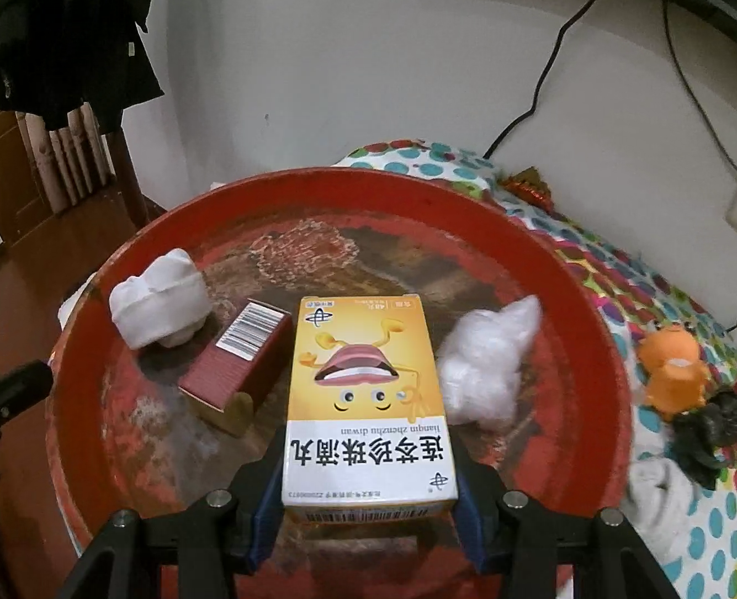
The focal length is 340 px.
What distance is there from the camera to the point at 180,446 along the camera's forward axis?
138 millimetres

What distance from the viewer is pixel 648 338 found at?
7.34 inches

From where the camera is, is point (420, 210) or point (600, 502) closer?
point (600, 502)

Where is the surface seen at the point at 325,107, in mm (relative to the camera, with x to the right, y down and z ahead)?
(-68, -322, 496)

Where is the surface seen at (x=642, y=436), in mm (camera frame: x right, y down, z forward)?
(179, 81, 152)

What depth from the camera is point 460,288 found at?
0.234 metres

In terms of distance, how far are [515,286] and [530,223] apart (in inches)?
4.62

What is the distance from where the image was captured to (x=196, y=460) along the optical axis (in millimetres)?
134

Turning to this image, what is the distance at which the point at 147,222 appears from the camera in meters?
0.906

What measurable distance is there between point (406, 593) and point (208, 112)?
956 mm

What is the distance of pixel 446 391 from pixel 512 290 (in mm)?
126

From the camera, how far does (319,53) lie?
0.437 metres

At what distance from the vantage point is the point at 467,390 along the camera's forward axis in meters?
0.145

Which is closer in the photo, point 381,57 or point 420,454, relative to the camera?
point 420,454

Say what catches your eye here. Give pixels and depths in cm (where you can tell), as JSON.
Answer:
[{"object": "rolled white sock", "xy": [160, 306], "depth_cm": 15.2}, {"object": "orange toy", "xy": [673, 370]}, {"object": "dark red box", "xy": [237, 367], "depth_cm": 14.1}, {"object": "dotted tablecloth", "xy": [715, 513]}, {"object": "yellow medicine box", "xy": [367, 397], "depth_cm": 10.4}, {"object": "round red tray", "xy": [582, 314], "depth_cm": 18.4}]

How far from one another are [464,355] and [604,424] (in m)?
0.085

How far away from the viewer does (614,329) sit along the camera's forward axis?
8.48 inches

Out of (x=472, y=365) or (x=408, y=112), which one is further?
(x=408, y=112)
